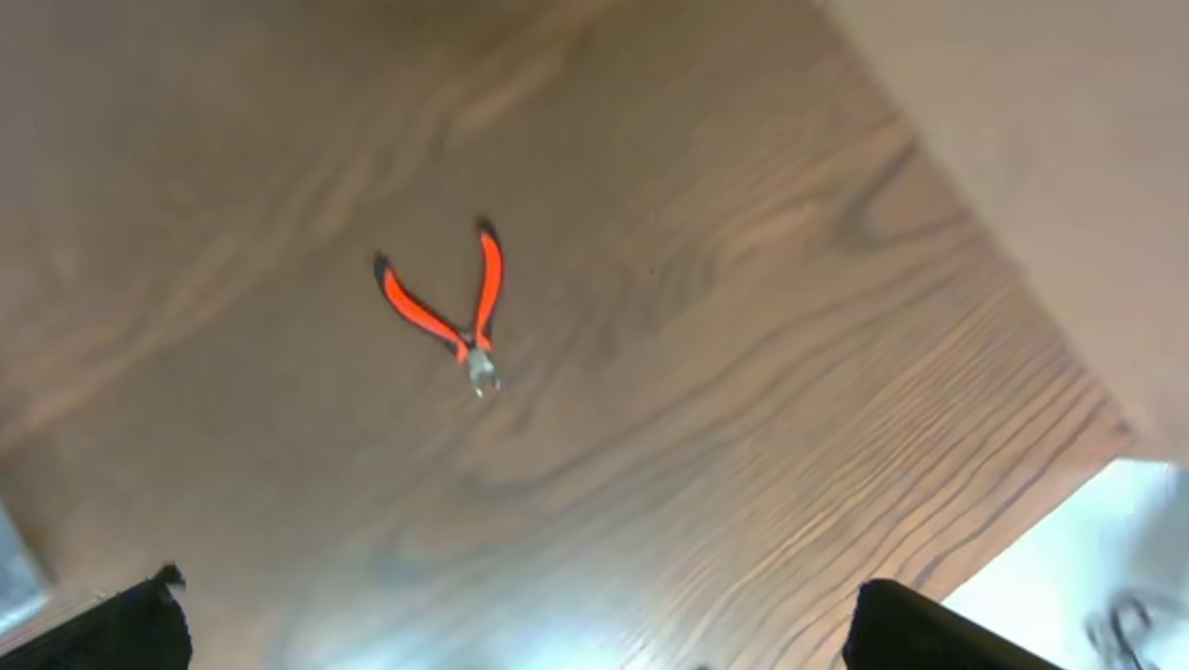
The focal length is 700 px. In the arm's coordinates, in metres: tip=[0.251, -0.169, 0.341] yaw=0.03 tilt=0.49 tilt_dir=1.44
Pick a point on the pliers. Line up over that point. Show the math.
Pliers: pixel (467, 343)
Going straight down, the gripper lands at: (468, 464)
Offset right in the image: about -0.001 m
Offset up in the image: about 0.079 m
Image right, in the arm's axes = (cos(yaw), sin(yaw)) = (cos(0.03), sin(0.03)) = (1.000, 0.030)
Image up, in the arm's axes = (-sin(yaw), cos(yaw)) = (-0.030, 1.000)
Move = offset right * image right + offset up * image up = -0.001 * (1.000, 0.030) + 0.079 * (-0.030, 1.000) = (-0.003, 0.079) m
New position = tip + move = (0.251, -0.169) + (-0.003, 0.079) = (0.248, -0.090) m
Length of the move = sqrt((-0.003)^2 + 0.079^2) = 0.079 m
Lined up before the move (within 0.02 m)? 0.079 >= 0.02, so no
